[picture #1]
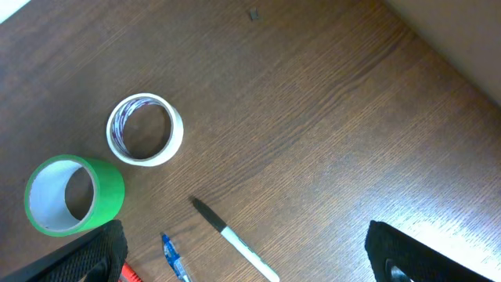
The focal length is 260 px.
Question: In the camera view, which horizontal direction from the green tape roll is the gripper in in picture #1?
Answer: right

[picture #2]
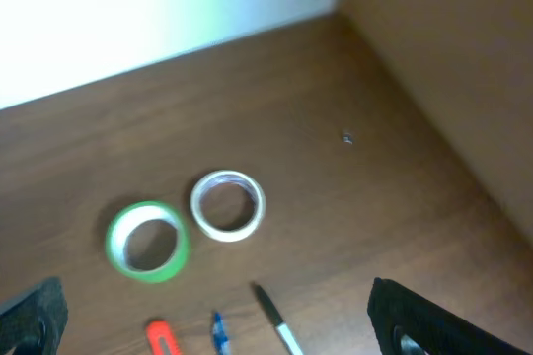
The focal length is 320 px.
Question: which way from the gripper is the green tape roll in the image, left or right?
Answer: left

